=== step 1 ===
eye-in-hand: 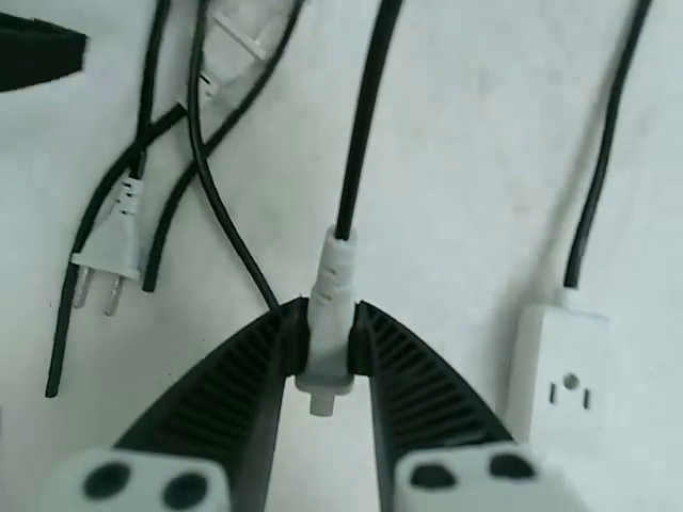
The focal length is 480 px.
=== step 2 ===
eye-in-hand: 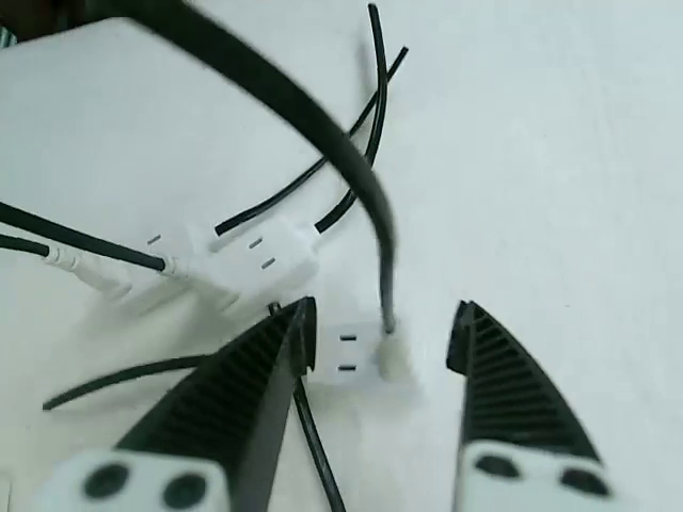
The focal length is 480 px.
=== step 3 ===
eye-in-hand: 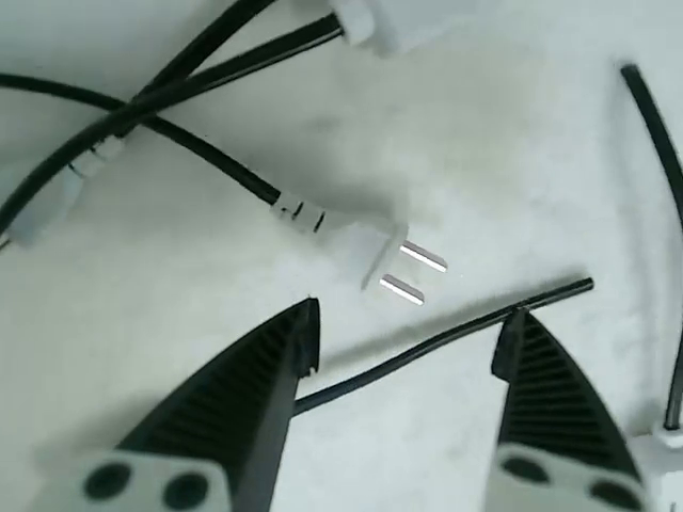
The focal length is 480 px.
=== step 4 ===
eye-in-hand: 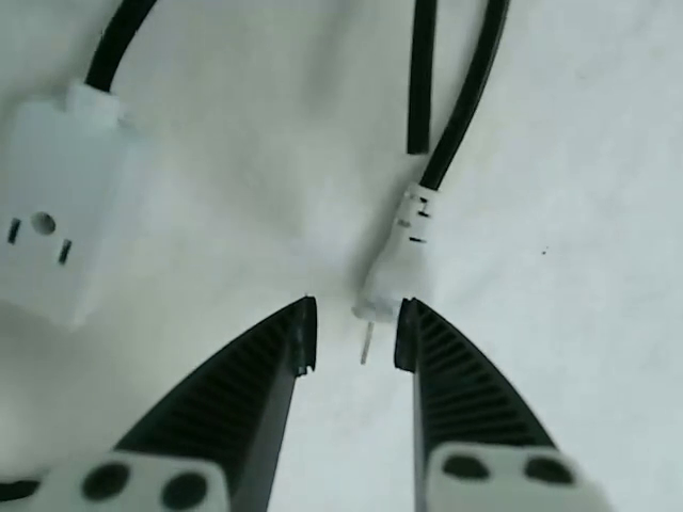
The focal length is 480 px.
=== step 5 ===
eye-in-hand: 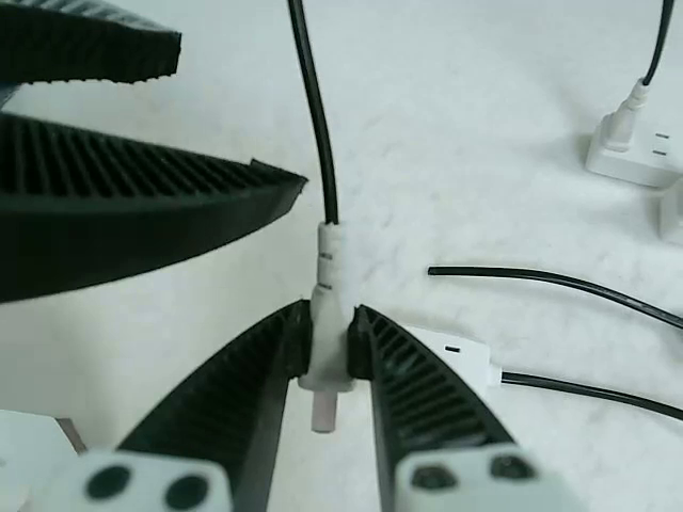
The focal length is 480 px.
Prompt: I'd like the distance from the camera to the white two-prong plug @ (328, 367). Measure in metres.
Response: 0.128

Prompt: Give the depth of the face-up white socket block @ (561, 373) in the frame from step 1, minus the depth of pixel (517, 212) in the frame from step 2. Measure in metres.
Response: -0.030

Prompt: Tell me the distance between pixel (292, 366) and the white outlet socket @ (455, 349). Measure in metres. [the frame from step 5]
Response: 0.151

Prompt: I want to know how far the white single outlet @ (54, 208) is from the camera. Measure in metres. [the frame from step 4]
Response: 0.135

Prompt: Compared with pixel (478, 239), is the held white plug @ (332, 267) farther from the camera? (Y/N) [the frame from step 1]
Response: N

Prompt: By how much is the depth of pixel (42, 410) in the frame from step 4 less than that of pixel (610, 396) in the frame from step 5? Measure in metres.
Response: 0.067

